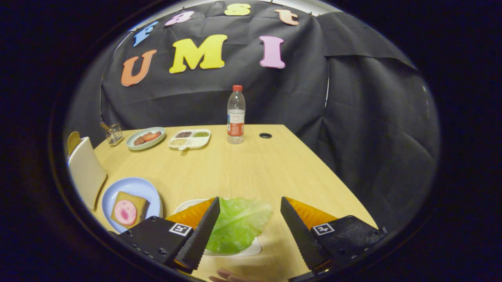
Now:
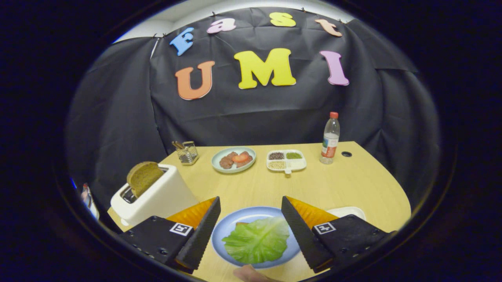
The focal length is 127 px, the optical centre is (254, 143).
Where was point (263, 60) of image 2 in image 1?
[197, 46]
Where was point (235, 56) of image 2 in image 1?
[174, 44]
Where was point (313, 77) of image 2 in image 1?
[244, 60]
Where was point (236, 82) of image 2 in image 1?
[168, 67]
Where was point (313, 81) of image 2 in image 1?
[242, 64]
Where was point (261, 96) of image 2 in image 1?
[187, 80]
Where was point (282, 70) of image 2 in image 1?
[213, 54]
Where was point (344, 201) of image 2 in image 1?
[235, 186]
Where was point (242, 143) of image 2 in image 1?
[166, 125]
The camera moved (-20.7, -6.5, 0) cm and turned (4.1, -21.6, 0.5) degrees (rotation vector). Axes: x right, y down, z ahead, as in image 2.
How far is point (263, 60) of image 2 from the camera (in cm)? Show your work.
Same point in image 1: (197, 46)
Lens distortion: too large to triangulate
Depth by eye ≈ 62.8 cm
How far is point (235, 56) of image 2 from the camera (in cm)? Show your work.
Same point in image 1: (174, 44)
Lens distortion: too large to triangulate
Depth by eye ≈ 62.8 cm
